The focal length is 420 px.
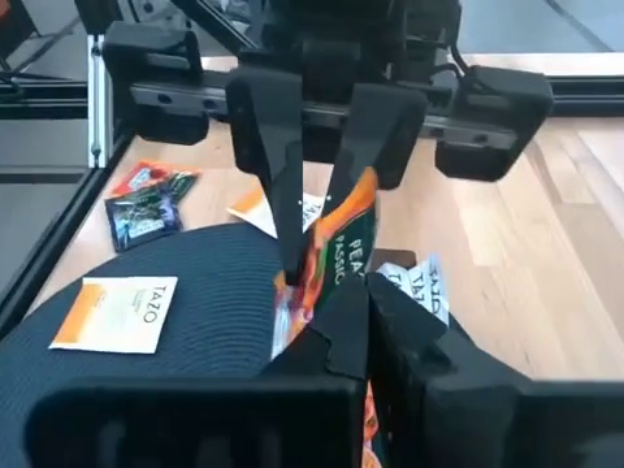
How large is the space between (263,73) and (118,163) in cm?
40.3

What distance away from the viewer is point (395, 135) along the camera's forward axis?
0.170 m

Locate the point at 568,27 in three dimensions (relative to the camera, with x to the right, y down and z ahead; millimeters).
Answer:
(1685, -1352, 2686)

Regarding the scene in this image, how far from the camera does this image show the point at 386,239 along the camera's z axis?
392mm

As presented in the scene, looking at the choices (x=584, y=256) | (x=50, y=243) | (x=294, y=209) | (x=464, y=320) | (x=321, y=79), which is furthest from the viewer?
(x=50, y=243)

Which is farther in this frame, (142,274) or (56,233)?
(56,233)

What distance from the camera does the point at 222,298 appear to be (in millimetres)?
352

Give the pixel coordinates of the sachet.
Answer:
(330,280)

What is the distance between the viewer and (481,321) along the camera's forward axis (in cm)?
32.5

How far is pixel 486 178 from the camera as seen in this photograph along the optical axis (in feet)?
0.696

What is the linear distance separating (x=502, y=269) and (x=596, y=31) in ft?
10.486

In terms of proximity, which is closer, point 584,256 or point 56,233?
point 584,256

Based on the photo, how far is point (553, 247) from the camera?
1.228ft

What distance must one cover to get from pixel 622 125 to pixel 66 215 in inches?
25.60

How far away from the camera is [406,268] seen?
29.0 centimetres

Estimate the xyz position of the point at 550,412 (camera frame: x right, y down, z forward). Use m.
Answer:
(0.020, 0.015, 0.034)

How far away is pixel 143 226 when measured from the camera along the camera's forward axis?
413 mm
